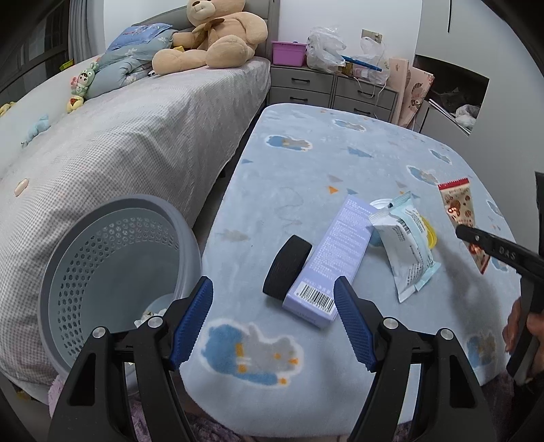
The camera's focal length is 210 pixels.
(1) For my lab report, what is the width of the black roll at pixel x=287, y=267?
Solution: About 2.4 cm.
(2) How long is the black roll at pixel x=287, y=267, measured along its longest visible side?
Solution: About 5.7 cm.
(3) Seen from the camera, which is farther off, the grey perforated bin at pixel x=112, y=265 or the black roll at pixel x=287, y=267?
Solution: The grey perforated bin.
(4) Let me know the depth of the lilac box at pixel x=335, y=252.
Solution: About 18.8 cm.
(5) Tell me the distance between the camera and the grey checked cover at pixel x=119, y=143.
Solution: About 30.1 cm.
